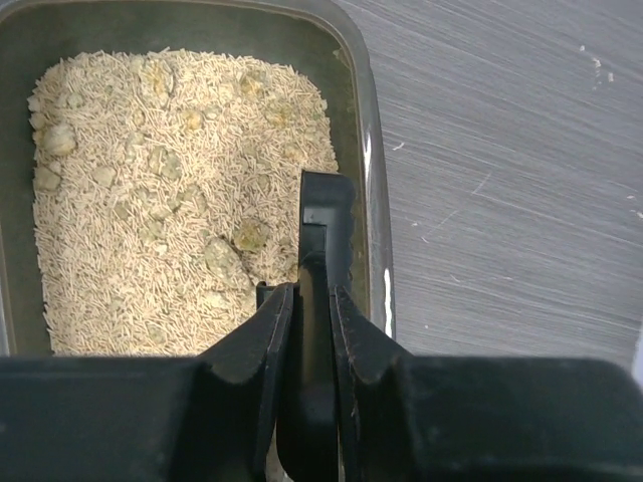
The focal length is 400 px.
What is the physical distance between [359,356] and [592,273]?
436 millimetres

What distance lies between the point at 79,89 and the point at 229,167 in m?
0.116

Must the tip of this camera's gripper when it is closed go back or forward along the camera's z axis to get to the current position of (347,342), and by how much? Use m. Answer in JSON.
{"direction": "back", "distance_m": 0.061}

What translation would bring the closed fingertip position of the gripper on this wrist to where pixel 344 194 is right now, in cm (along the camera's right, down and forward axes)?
(1.5, -4.2, 3.5)

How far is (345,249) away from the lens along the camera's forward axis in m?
0.180

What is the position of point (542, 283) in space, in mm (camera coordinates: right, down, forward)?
(229, 39, 397)

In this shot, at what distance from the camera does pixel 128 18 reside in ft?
0.857

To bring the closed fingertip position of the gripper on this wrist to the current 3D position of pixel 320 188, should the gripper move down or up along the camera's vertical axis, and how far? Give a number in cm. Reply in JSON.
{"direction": "up", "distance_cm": 4.4}

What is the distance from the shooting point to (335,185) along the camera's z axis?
0.184 m

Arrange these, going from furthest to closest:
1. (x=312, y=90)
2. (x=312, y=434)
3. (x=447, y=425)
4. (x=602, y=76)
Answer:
(x=602, y=76), (x=312, y=90), (x=312, y=434), (x=447, y=425)

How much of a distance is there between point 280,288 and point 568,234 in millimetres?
382

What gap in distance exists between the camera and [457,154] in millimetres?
373

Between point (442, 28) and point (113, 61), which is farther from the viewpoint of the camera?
point (442, 28)

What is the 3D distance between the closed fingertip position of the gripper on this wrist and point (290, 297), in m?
0.023

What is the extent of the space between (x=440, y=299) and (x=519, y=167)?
156 mm

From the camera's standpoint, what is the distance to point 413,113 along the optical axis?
1.186 feet

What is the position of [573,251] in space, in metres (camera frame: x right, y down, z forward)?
(0.267, 0.006, 0.406)

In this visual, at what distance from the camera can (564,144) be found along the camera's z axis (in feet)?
1.315

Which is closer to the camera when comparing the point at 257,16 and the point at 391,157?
the point at 257,16

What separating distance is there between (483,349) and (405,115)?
23.6 centimetres

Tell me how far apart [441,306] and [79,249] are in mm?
306

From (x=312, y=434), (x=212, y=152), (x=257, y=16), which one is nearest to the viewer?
(x=312, y=434)

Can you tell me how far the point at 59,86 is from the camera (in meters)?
0.275

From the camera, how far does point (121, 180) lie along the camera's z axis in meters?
0.283

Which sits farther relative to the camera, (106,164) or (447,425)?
(106,164)

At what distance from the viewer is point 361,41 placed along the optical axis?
0.231 metres

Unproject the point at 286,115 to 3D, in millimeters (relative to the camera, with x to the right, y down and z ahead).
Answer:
(-23, -101, 308)
